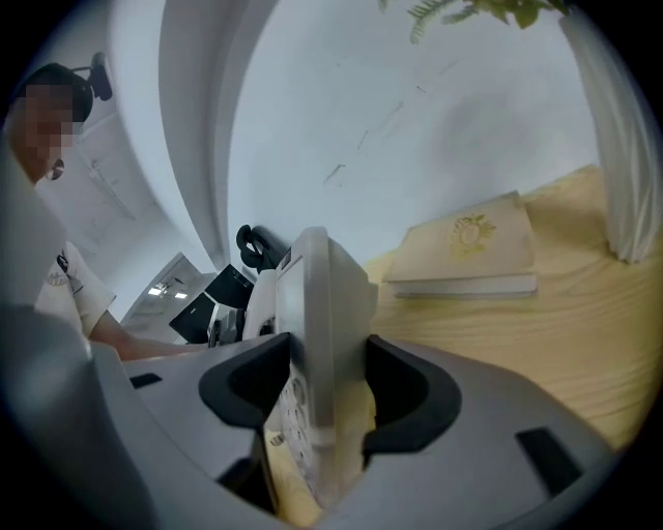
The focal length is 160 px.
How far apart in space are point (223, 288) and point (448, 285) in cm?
165.1

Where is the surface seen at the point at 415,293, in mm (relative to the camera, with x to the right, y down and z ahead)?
(140, 52, 237)

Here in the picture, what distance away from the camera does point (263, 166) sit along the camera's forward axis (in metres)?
0.415

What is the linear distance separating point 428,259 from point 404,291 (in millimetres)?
69

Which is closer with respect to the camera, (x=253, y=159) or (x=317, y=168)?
(x=317, y=168)

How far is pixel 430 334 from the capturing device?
7.16 inches

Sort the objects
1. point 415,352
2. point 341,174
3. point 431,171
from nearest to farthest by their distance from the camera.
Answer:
1. point 415,352
2. point 431,171
3. point 341,174

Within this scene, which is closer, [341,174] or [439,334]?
[439,334]

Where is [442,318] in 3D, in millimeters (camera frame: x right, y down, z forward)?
(154, 77, 181)

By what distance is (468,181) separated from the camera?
0.203 m

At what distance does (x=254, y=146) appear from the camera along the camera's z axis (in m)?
0.370

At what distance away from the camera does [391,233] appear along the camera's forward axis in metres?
0.378

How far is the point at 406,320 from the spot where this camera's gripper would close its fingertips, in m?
0.182

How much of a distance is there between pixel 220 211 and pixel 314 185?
78.4cm

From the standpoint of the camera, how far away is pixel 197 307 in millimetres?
1064

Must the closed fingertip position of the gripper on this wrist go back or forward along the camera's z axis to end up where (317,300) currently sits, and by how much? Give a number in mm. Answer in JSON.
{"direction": "back", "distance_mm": 27}

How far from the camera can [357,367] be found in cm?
8.2

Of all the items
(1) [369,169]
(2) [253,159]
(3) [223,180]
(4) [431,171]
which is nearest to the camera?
(4) [431,171]

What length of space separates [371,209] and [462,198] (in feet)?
0.646

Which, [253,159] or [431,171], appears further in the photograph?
[253,159]

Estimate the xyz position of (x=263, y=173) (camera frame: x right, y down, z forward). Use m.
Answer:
(-0.213, -0.283, 0.437)

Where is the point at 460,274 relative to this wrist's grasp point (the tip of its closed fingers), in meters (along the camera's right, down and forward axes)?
(0.160, -0.038, 0.047)

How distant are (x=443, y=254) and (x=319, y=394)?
22.6 cm

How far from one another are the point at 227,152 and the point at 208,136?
12.4 cm

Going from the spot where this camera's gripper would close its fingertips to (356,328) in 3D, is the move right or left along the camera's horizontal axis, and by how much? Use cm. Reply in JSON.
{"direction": "right", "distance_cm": 2.2}

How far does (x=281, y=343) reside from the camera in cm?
8.2

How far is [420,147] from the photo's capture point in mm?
212
